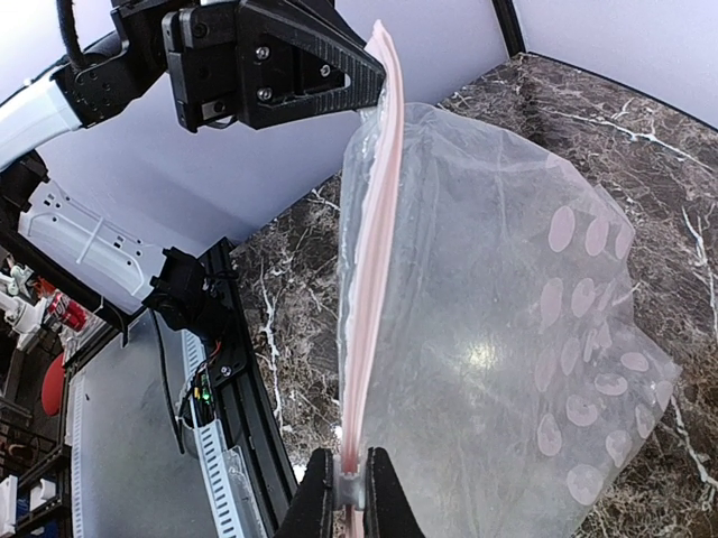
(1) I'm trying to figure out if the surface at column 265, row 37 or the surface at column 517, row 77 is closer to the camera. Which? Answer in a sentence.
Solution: The surface at column 265, row 37 is the nearer one.
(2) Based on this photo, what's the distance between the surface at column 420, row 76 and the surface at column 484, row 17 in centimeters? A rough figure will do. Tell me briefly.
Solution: Best guess: 20cm.
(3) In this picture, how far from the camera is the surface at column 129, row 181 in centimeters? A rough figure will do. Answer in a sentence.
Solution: I'd say 57cm.
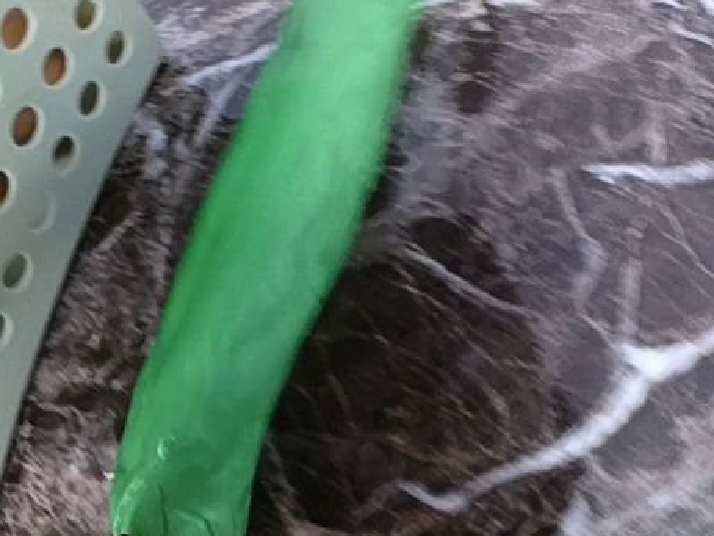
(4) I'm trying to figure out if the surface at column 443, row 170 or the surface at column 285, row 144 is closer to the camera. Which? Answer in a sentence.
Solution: The surface at column 285, row 144 is the nearer one.
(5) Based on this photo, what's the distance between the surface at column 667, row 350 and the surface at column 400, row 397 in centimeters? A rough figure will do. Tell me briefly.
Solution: Best guess: 6cm.
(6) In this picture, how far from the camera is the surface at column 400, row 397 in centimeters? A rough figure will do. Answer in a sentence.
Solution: I'd say 11cm.
